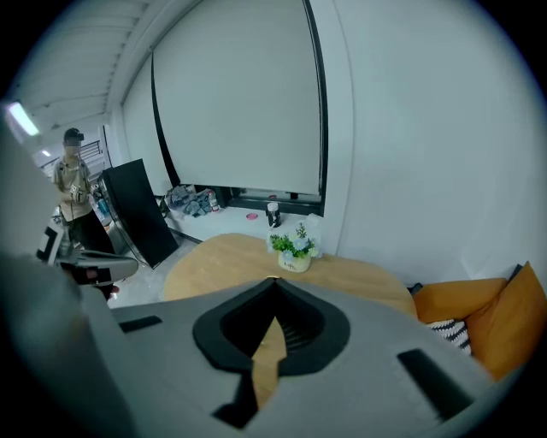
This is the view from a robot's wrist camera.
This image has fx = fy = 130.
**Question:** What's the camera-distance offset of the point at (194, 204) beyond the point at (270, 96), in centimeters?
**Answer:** 58.5 cm.

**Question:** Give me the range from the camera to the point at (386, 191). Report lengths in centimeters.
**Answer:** 41.7 cm.

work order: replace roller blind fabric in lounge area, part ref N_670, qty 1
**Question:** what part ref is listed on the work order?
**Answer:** N_670

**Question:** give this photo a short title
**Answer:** gripper facing a wooden table with flowers

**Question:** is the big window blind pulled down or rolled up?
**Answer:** it's pulled down over the window.

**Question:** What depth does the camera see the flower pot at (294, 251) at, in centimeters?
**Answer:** 39.7 cm.

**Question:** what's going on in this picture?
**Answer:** a gripper camera looks over a wooden table with a potted flower arrangement by a window with a blind, with an orange seat on the right and a person in a cap standing at the left.

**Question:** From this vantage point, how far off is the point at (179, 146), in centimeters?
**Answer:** 107.5 cm.

